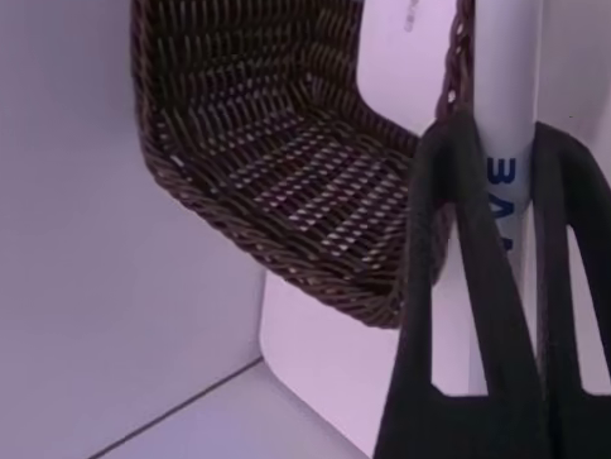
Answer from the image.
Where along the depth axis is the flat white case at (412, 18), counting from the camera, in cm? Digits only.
35.8
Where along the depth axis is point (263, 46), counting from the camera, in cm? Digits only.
45.1
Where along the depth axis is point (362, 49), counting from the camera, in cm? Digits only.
38.7
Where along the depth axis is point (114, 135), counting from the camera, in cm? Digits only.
45.1
